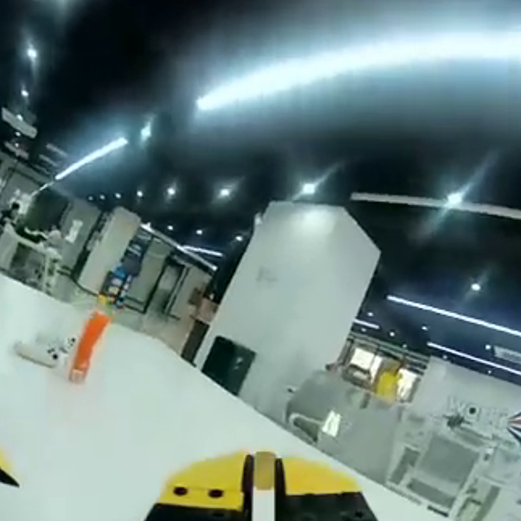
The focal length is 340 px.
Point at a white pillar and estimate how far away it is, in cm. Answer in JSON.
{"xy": [294, 297], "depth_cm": 329.4}
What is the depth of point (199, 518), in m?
0.068
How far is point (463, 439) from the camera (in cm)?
188.9
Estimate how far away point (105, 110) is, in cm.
372.7
